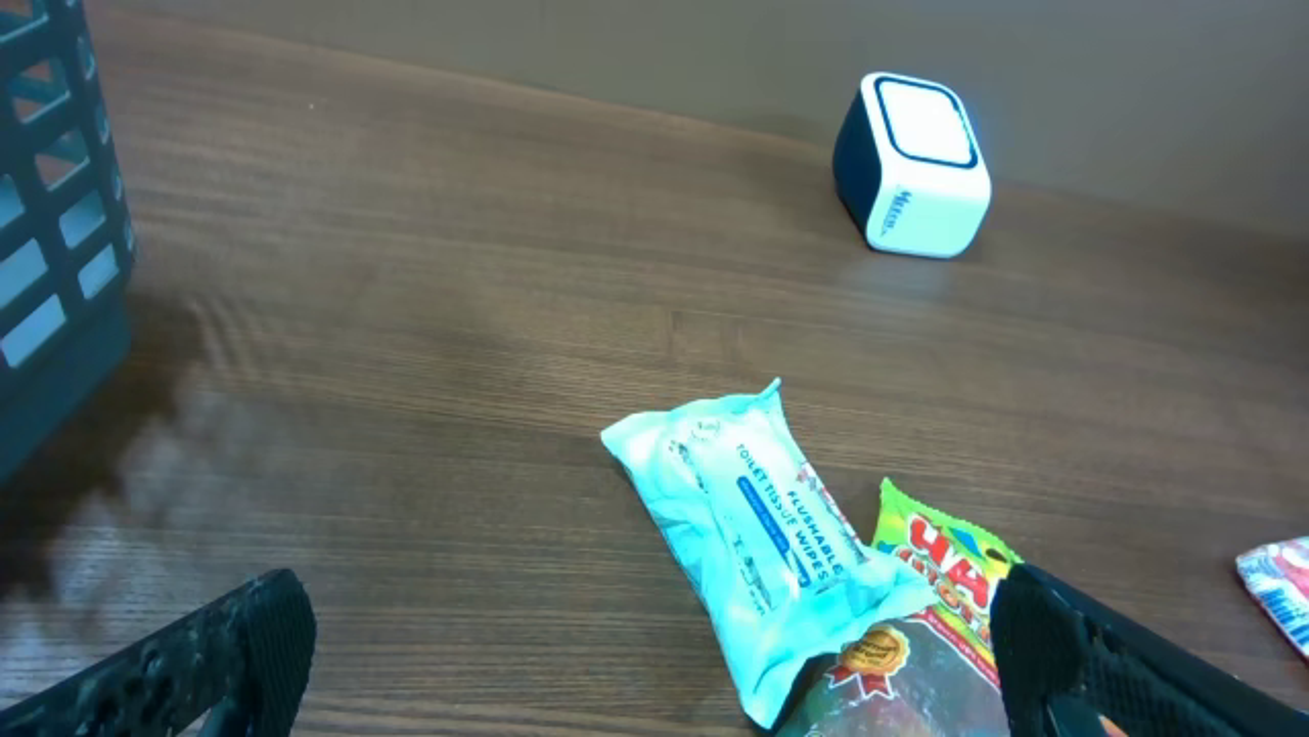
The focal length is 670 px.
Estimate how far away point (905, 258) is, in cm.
48.6
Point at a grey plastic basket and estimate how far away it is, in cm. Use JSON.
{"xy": [66, 226], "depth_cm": 21.6}
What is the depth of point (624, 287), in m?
0.39
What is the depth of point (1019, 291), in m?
0.49
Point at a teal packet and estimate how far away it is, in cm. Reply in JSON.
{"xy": [798, 586], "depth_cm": 22.0}
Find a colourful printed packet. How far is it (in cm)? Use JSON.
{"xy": [907, 684], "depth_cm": 21.5}
